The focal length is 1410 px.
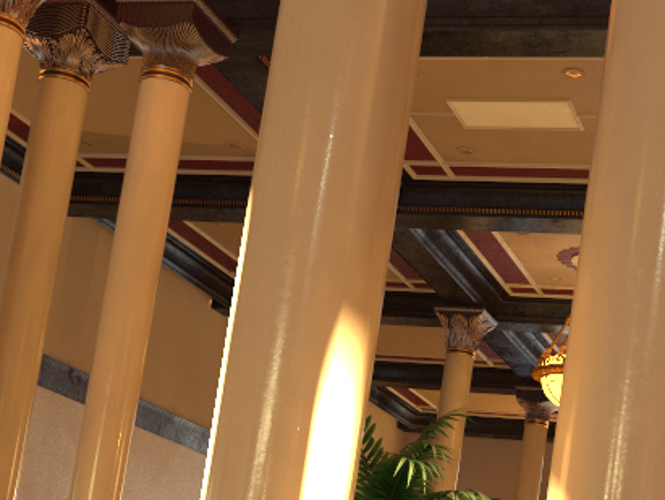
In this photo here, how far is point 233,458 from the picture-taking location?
319cm

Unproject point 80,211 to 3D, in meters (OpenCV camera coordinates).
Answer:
(-2.68, -0.36, 16.04)

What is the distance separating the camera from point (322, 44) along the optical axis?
3449mm

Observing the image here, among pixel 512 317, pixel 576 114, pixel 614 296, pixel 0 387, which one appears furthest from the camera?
pixel 512 317

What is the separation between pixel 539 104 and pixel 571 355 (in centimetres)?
922

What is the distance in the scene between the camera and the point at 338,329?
10.7 feet

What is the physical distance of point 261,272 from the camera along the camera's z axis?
3.32 m

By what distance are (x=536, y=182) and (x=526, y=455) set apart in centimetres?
790

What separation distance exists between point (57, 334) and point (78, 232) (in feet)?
3.88

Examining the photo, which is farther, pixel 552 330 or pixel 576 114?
pixel 552 330

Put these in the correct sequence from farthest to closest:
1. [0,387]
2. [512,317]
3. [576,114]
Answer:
[512,317] → [576,114] → [0,387]

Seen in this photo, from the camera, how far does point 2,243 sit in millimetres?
15228

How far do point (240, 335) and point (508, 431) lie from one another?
22.2 meters

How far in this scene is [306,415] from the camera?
3195 millimetres

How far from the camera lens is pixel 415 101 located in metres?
12.5

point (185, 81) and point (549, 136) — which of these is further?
point (549, 136)

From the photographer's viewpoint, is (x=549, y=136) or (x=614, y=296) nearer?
(x=614, y=296)

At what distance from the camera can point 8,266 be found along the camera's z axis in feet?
34.8

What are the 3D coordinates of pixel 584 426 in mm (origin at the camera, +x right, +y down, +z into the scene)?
(533, 364, 2936)

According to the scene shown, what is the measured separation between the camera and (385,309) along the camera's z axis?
18.3 m

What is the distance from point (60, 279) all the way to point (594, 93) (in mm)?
6928

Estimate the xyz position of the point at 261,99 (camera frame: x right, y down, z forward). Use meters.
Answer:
(-0.58, -1.19, 12.22)

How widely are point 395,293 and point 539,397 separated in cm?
377
